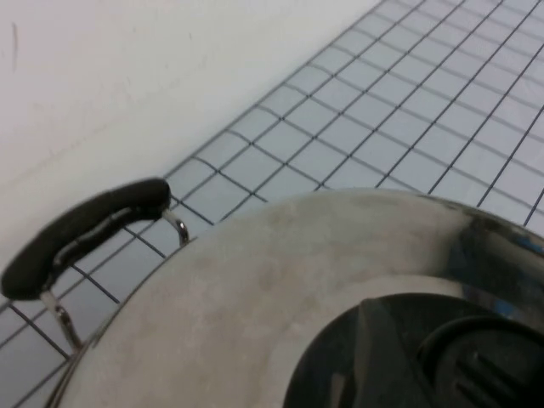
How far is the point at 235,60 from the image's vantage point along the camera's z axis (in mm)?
477

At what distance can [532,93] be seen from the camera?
2.026 ft

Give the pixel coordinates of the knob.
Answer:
(459, 357)

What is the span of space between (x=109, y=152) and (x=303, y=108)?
0.837 feet

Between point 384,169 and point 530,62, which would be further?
point 530,62

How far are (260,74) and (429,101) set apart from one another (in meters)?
0.21

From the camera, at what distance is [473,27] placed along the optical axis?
2.371 feet

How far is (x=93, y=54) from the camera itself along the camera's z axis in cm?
34.4

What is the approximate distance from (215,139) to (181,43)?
0.14 meters

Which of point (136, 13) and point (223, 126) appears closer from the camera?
point (136, 13)

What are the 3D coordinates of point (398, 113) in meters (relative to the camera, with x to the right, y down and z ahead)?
(0.148, -0.112, 0.589)

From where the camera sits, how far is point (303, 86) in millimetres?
604

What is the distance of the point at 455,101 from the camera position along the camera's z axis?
23.81 inches

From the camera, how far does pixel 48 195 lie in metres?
0.38

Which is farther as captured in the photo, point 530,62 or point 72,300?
point 530,62

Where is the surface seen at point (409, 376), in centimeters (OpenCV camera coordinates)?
(2.2, 2.5, 8.0)

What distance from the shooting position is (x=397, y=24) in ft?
2.31

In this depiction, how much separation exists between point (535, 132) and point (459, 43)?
187mm
